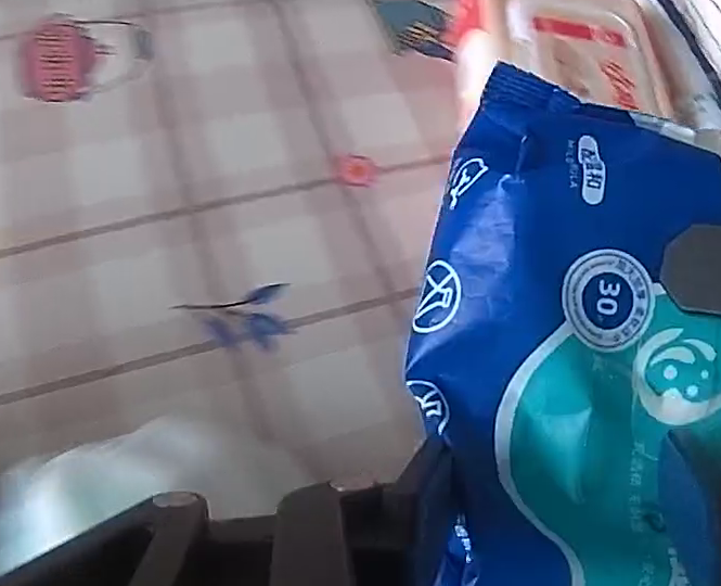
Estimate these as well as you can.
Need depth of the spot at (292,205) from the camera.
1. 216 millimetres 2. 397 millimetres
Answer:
2. 397 millimetres
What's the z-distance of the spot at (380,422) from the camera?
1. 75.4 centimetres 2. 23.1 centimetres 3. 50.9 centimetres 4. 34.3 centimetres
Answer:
4. 34.3 centimetres
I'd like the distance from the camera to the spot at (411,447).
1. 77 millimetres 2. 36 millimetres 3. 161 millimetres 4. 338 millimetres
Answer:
4. 338 millimetres
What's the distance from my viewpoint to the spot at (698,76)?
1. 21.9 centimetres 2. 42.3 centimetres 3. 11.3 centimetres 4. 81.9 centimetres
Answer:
2. 42.3 centimetres
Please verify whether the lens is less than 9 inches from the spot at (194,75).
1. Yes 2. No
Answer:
2. No
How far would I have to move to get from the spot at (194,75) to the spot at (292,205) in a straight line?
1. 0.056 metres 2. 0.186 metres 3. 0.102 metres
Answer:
3. 0.102 metres
